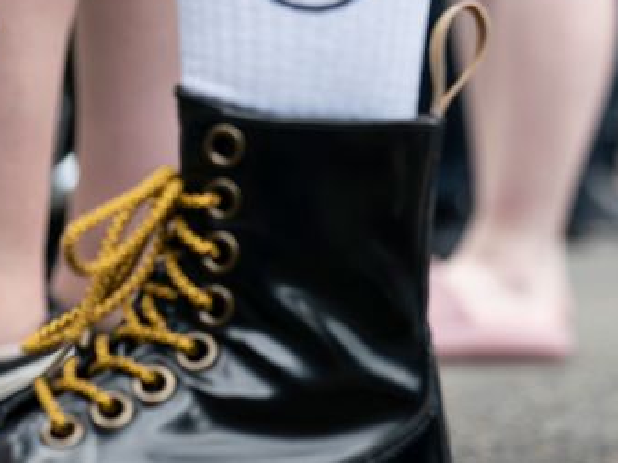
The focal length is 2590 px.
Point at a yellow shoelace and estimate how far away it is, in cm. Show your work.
Position in the image: (124, 291)
Edges: (52, 434), (181, 177)
Apparent size = sqrt((181 - 52)^2 + (434 - 177)^2) = 288 px
Real size ≈ 10.7 cm
Depth = focal length * real size / apparent size = 2590 * 10.7 / 288 = 96.2 cm
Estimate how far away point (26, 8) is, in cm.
126.8
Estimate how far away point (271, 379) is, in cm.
93.4
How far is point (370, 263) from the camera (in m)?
0.935
